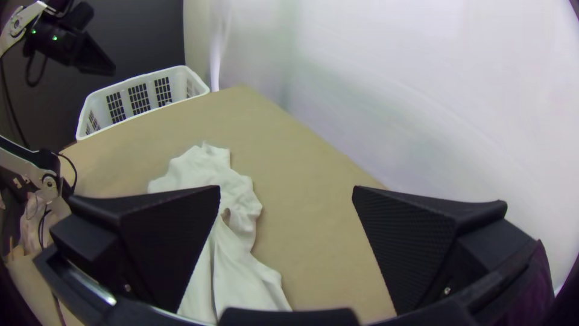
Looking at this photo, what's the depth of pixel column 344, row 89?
Approximately 54.2 centimetres.
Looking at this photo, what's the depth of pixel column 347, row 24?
Approximately 45.6 centimetres.
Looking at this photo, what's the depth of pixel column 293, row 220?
Approximately 35.1 centimetres.
